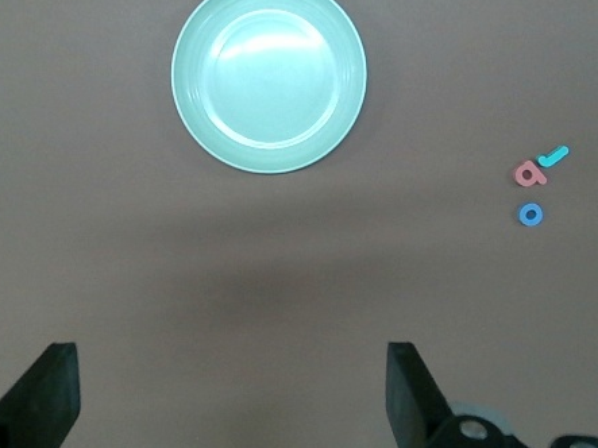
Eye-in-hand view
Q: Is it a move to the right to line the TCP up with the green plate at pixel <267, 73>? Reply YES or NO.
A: YES
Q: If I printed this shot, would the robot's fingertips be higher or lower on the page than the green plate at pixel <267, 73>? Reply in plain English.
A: In the shot, the robot's fingertips appear lower than the green plate at pixel <267, 73>.
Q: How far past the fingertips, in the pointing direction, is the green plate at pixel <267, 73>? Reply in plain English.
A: The fingertips would draw even with the green plate at pixel <267, 73> after a forward move of 39.4 centimeters.
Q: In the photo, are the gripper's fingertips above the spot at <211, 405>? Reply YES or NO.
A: YES.
